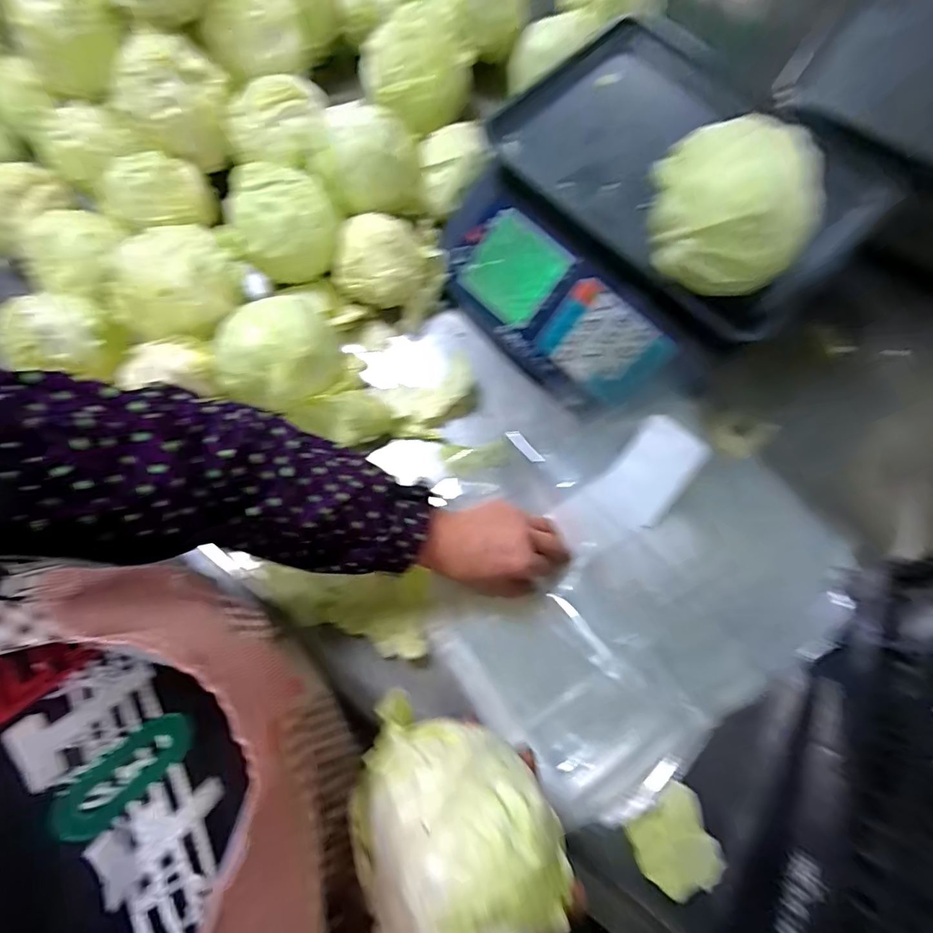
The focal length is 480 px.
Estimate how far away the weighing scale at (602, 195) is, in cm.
50.8
